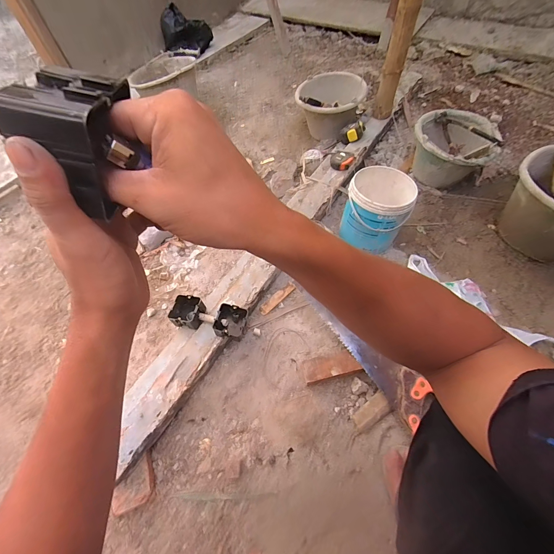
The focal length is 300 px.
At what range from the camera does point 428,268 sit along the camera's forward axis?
851mm

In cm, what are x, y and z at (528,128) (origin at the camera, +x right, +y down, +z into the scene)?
(107.7, -64.3, 130.8)

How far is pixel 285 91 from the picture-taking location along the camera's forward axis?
1441 millimetres

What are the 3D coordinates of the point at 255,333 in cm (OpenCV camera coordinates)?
(-5.7, 14.2, 76.2)

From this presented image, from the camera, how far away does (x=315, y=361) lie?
0.692 metres

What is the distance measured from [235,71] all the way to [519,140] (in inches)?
55.58

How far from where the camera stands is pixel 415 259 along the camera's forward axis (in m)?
0.860

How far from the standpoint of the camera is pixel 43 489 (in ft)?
0.676

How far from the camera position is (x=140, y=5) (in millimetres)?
1529

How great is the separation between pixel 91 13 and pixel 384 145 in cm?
150.2

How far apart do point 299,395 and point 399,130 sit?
42.77 inches

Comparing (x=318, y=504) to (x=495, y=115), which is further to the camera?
(x=495, y=115)

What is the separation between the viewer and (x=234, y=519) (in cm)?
60.0

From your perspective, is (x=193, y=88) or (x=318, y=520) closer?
(x=318, y=520)

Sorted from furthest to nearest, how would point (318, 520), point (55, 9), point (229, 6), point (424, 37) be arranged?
point (229, 6)
point (424, 37)
point (55, 9)
point (318, 520)

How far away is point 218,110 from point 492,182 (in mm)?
1176

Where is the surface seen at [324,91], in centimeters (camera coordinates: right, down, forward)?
(17.2, -68.4, 109.3)

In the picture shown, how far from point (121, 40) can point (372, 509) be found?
2.178 meters

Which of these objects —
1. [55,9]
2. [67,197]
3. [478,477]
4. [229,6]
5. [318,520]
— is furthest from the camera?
[229,6]

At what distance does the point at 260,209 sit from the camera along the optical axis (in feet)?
0.600

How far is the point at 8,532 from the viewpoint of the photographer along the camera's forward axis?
19.8 centimetres

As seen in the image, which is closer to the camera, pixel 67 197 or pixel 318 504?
pixel 67 197

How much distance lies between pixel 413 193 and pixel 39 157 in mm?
840
